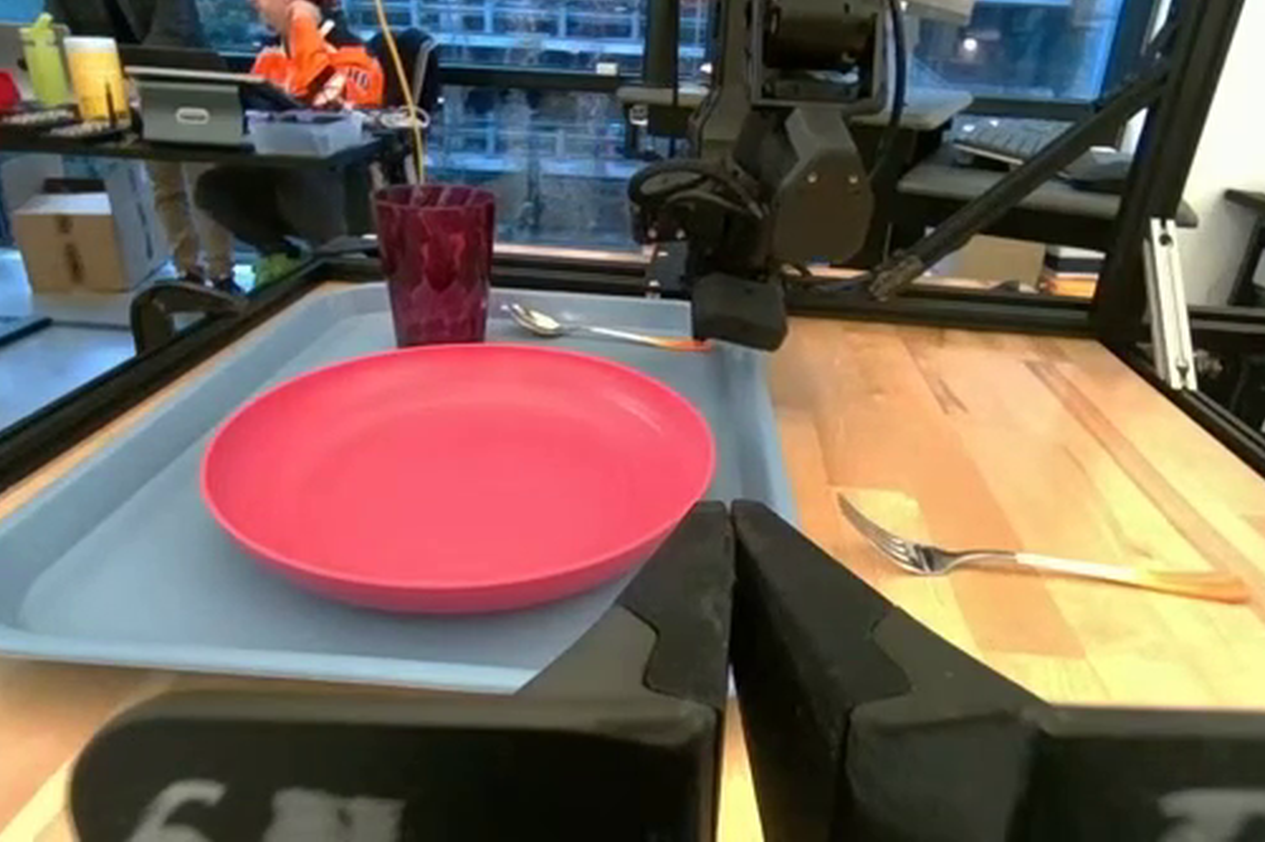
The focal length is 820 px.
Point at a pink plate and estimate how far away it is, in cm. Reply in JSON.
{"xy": [446, 476], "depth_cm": 46.2}
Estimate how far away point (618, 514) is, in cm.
43.5
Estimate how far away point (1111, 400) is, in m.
0.633
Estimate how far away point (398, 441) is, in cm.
49.3
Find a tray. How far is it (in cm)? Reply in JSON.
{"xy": [110, 580], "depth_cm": 36.3}
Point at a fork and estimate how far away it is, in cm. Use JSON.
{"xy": [929, 562], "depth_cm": 42.0}
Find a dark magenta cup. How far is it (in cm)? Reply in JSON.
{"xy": [433, 218], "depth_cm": 58.6}
